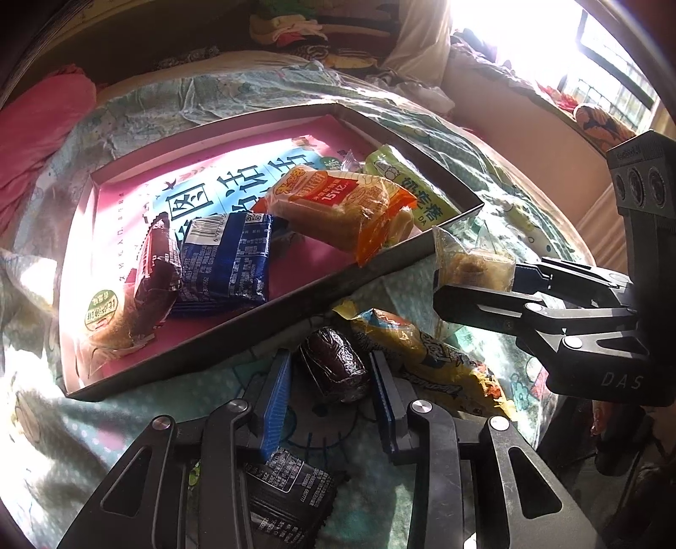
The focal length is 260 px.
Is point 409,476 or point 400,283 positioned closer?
point 409,476

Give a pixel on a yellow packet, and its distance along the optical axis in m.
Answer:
(444, 359), 0.113 m

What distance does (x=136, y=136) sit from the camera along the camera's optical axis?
25.5 cm

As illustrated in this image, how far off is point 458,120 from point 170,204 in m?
1.74

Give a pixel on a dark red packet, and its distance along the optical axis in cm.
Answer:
[156, 275], 9.8 cm

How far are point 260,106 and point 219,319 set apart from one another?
380mm

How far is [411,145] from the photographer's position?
0.22 meters

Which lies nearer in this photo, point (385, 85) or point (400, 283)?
point (400, 283)

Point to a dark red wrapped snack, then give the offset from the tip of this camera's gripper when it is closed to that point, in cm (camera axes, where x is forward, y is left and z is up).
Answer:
(334, 376), offset (-2.6, -0.1, -0.1)

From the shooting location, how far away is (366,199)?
12.6 centimetres

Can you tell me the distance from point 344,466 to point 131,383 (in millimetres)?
109

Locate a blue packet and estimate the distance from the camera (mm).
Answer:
(228,262), 127 mm

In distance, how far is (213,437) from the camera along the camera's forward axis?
61mm

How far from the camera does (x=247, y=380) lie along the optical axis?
0.12 meters

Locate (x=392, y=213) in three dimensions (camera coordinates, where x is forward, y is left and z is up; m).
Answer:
(0.130, -0.031, 0.040)

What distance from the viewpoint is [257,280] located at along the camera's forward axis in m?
0.12

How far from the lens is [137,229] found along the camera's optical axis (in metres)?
0.16

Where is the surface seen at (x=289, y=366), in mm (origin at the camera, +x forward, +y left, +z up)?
(109, 19, -33)

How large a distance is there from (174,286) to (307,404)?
86 millimetres

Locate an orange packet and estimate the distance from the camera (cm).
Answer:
[347,203], 13.1 cm

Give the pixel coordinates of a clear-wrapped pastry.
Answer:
[473,262]

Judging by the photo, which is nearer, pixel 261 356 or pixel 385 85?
pixel 261 356

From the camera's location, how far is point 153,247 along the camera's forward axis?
4.49 inches
